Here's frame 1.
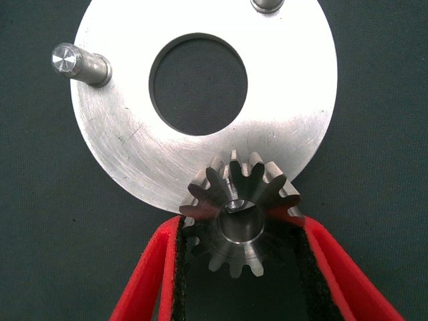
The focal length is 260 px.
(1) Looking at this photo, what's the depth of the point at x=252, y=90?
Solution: 5.0 in
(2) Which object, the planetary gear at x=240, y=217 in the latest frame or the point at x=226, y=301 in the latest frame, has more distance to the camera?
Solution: the point at x=226, y=301 in the latest frame
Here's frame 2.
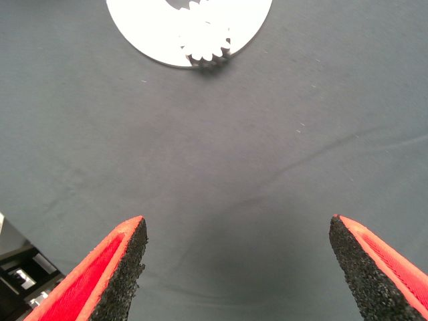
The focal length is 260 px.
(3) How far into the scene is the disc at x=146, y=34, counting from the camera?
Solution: 8.4 in
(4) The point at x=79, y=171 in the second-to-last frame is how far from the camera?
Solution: 5.8 in
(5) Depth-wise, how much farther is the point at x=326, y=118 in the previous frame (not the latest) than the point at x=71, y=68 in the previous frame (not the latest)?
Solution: 0.8 in
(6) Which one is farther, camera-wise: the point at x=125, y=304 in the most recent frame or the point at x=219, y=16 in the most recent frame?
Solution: the point at x=219, y=16 in the most recent frame
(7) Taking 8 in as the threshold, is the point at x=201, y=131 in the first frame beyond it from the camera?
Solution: no
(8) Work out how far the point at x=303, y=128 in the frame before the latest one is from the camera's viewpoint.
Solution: 5.0 in
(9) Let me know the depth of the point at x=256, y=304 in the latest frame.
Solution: 9.3 in
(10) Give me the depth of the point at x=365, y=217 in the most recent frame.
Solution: 8.9 in
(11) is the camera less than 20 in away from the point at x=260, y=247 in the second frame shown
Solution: yes
